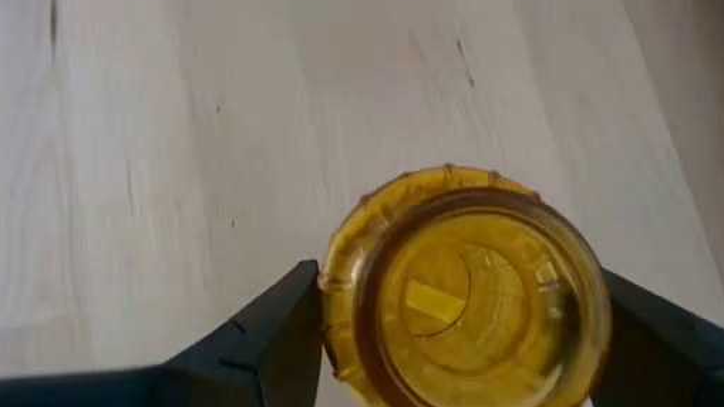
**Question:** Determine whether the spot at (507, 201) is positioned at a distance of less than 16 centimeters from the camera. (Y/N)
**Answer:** Y

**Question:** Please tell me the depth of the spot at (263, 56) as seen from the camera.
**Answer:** Somewhere near 18.8 centimeters.

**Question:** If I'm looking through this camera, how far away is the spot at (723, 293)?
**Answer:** 15.9 centimeters.

